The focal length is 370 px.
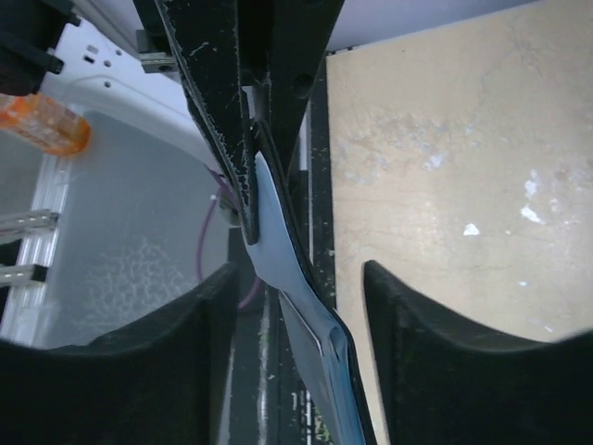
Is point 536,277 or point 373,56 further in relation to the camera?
point 373,56

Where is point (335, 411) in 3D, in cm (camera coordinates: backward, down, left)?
(-13.5, 6.9, -1.2)

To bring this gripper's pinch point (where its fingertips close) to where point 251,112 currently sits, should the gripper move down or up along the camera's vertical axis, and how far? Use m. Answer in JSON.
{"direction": "up", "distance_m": 0.061}

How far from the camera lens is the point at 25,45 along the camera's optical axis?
0.279 metres

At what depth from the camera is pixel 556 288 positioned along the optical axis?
1.353 feet

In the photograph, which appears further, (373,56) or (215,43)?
(373,56)

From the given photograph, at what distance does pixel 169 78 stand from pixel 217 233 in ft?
0.872

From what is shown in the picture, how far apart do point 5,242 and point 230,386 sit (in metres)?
0.631

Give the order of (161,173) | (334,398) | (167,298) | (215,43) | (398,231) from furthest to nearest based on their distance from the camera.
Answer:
1. (161,173)
2. (167,298)
3. (398,231)
4. (334,398)
5. (215,43)

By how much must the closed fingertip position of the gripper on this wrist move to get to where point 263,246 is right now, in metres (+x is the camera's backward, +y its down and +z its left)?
(-0.020, -0.007, 0.017)

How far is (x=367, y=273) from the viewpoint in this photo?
14.1 centimetres

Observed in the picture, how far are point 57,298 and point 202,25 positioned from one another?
0.703m

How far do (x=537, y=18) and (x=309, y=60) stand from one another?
0.582 metres

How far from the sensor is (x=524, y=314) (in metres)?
0.414

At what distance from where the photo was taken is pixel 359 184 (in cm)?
53.1

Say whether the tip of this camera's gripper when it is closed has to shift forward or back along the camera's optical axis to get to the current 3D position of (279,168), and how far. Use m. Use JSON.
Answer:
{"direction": "back", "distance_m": 0.019}

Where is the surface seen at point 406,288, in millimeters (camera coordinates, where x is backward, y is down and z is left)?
(-107, 18, -31)

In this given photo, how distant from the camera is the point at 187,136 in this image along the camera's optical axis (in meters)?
0.381

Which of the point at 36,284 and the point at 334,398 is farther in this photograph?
the point at 36,284

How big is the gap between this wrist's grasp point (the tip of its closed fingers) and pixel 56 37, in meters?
0.313

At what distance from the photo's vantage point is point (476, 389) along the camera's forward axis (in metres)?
0.055

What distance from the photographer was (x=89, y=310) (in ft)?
2.004

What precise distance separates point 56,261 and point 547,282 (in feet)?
2.573

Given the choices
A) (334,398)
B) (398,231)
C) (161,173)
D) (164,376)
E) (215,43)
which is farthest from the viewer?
(161,173)

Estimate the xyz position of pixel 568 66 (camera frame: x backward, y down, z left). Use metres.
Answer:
(-0.486, -0.218, -0.360)

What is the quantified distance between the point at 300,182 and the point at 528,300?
13.39 inches

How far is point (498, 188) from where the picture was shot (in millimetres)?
467
